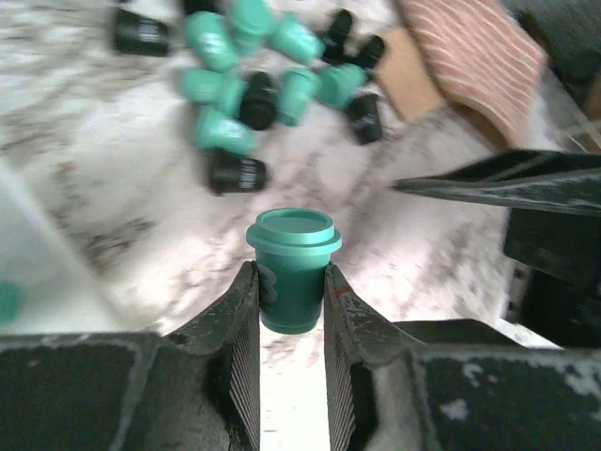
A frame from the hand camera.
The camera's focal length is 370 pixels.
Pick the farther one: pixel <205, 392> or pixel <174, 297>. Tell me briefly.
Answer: Farther: pixel <174, 297>
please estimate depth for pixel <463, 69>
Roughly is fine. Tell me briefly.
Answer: Depth: 393 millimetres.
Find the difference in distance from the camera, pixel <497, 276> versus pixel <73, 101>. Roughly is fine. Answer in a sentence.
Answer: Pixel <497, 276> sits 107 millimetres further back.
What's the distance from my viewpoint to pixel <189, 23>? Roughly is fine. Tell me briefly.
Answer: 289 millimetres.
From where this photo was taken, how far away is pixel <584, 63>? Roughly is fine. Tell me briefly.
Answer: Maybe 479 millimetres.
